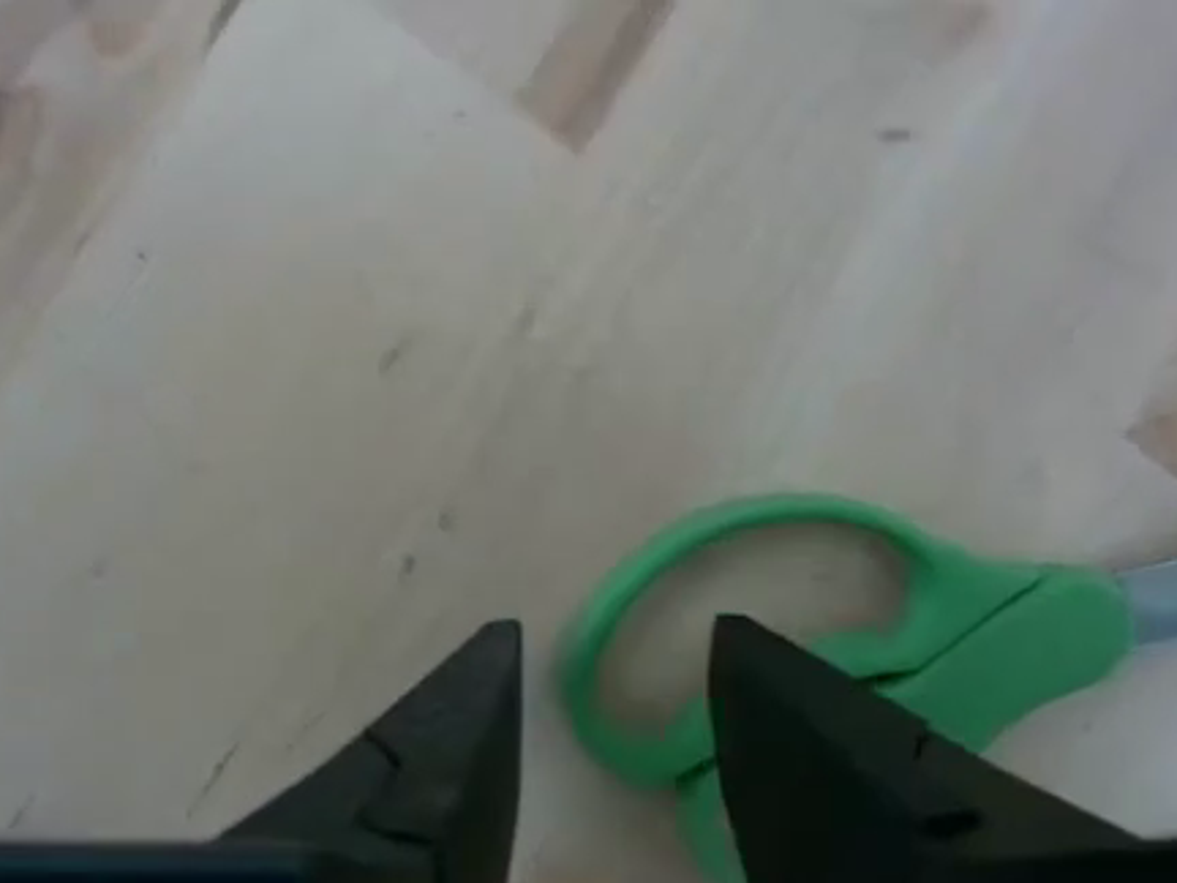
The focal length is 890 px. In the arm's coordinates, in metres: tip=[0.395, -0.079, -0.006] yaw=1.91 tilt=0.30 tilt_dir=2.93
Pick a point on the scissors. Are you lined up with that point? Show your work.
Scissors: pixel (1009, 630)
Spot straight below the gripper: (609, 644)
Error right in the picture ≈ 0.054 m
Error up in the picture ≈ 0.000 m
Picture right, in the arm's axes = (cos(yaw), sin(yaw)) = (cos(1.91), sin(1.91)) = (-0.333, 0.943)
Picture up, in the arm's axes = (-sin(yaw), cos(yaw)) = (-0.943, -0.333)
Move = error right * picture right + error up * picture up = 0.054 * (-0.333, 0.943) + 0.000 * (-0.943, -0.333) = (-0.018, 0.051) m
Goal = tip + move = (0.395, -0.079) + (-0.018, 0.051) = (0.377, -0.028) m
Distance to move = sqrt((-0.018)^2 + 0.051^2) = 0.054 m
Lined up (within 0.02 m)? 0.054 >= 0.02, so no
